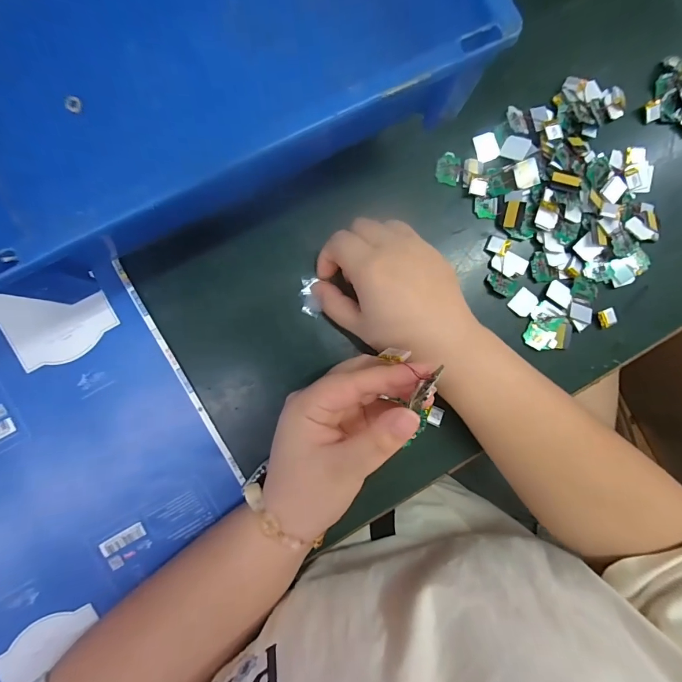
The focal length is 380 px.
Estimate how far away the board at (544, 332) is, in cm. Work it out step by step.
Edges: (522, 336), (571, 332)
Actual size ≈ 4.2 cm
Size in the image = sqrt((571 - 522)^2 + (336 - 332)^2) = 49 px
Distance from the camera = focal length * actual size / size in the image = 380 * 4.2 / 49 = 32.6 cm
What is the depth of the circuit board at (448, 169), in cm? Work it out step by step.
Edges: (449, 151), (449, 186)
Actual size ≈ 2.9 cm
Size in the image = 186 - 151 = 35 px
Distance from the camera = focal length * actual size / size in the image = 380 * 2.9 / 35 = 31.5 cm
